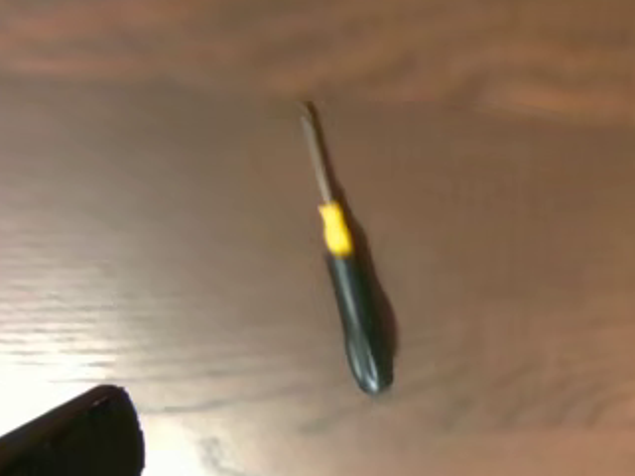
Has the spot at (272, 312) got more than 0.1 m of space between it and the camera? yes
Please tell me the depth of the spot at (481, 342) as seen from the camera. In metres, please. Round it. 0.35 m
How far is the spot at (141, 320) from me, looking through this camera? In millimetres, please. 337 mm
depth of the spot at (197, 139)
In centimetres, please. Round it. 32 cm
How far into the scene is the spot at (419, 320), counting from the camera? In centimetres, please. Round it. 34 cm
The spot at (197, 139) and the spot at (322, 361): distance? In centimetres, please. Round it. 13 cm
